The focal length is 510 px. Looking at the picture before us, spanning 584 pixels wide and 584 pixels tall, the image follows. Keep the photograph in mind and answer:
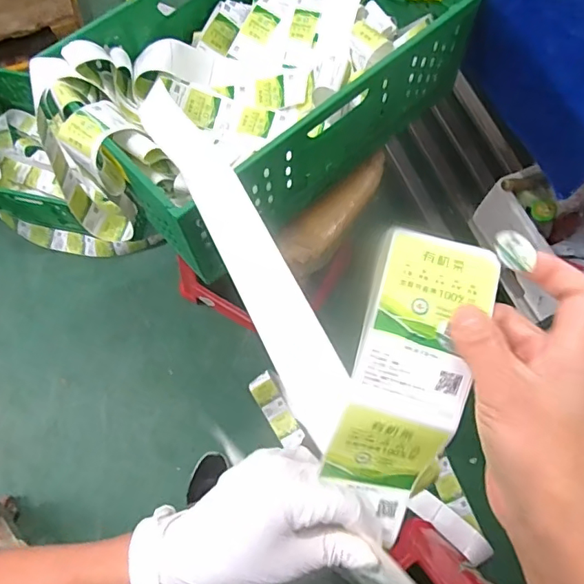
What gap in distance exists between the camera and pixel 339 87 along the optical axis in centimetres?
73.0

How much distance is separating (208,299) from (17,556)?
1158mm

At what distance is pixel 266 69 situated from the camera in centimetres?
94.6

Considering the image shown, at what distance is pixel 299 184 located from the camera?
82.1cm

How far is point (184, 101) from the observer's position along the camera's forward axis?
36.16 inches

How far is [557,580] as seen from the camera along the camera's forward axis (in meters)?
0.235

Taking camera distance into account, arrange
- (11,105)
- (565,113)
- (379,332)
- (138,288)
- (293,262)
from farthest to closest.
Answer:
(11,105) > (138,288) > (293,262) > (565,113) > (379,332)

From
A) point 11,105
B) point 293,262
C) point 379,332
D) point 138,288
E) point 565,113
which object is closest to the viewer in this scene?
point 379,332

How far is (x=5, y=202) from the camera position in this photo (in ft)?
5.293

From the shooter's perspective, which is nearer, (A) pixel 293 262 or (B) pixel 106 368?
(A) pixel 293 262

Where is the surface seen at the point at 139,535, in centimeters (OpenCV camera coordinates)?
(-9.2, 14.5, 30.7)

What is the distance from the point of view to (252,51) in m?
0.960

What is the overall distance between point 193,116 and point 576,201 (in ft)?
2.894

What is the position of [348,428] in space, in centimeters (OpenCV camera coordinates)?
(3.2, 7.6, 29.2)

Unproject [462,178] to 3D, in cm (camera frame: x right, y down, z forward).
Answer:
(47.0, -31.5, 141.8)

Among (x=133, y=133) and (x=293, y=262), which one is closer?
(x=133, y=133)

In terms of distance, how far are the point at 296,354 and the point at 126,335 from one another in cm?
117.4

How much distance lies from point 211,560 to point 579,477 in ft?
0.654

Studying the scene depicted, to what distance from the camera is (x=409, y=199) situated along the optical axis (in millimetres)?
1420

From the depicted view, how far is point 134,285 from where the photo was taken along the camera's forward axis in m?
1.589

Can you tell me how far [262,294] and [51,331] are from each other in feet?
4.237

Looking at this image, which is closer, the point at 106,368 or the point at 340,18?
the point at 340,18

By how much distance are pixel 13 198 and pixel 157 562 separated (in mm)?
1645
